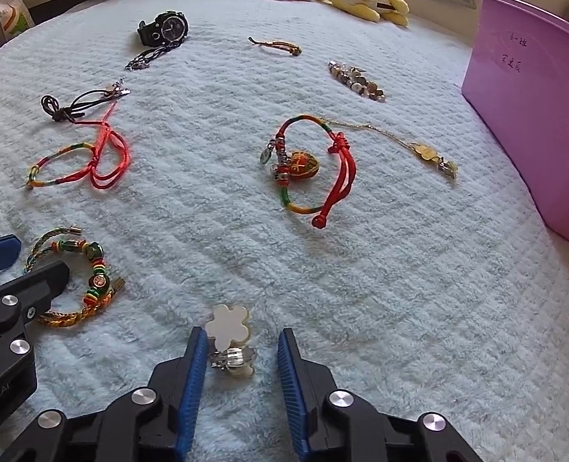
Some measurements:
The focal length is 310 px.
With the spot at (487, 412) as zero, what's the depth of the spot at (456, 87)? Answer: 0.301 m
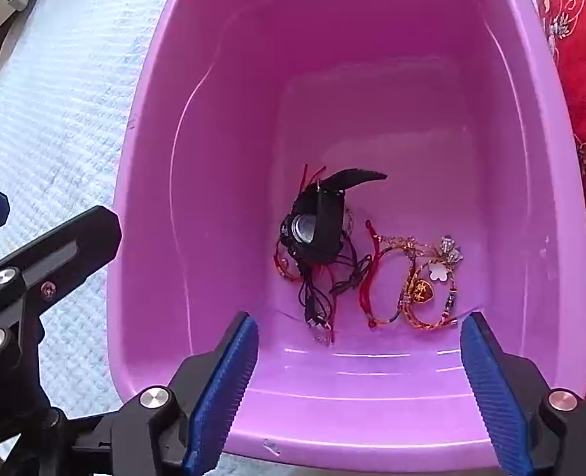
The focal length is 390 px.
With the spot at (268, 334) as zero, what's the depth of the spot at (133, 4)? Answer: 0.228 m
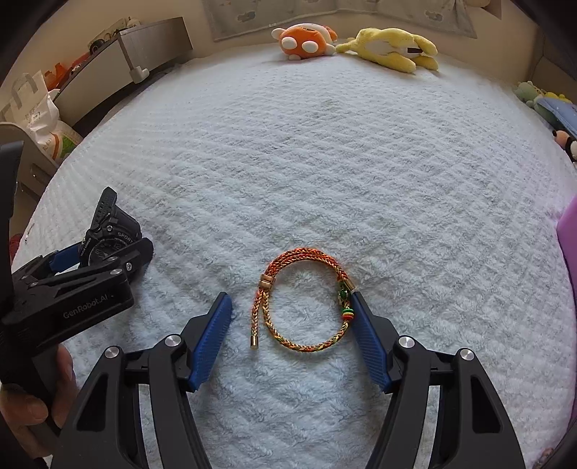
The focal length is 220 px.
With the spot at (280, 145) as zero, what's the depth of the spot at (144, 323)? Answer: -0.069 m
